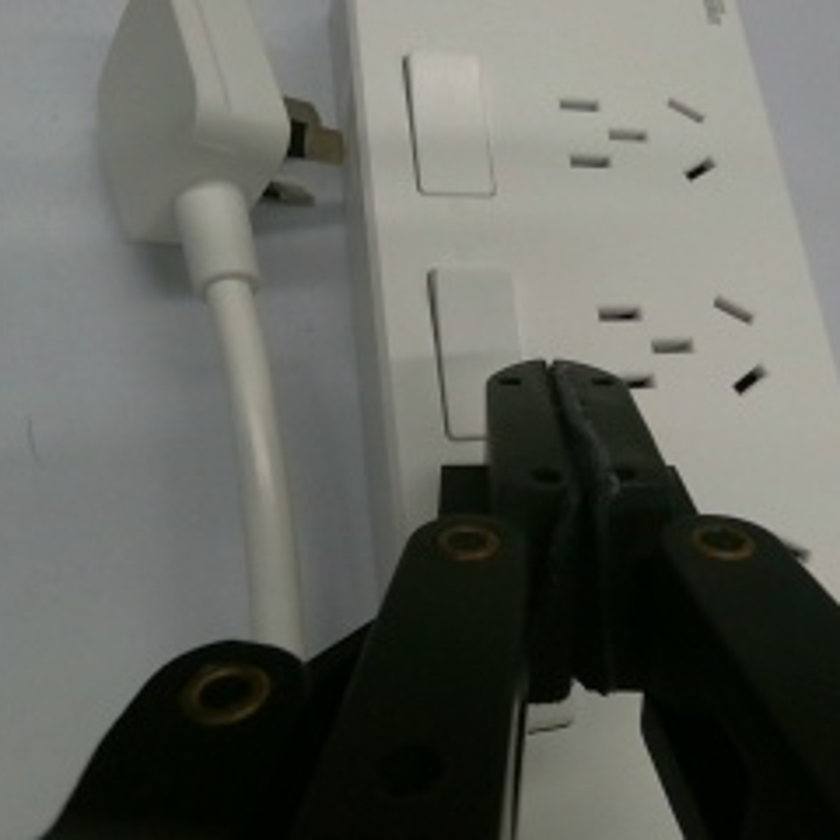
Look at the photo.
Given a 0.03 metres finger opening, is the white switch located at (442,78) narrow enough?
Yes.

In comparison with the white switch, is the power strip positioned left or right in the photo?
Right.

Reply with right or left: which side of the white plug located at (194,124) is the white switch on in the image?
Right.

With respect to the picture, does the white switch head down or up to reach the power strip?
Down.

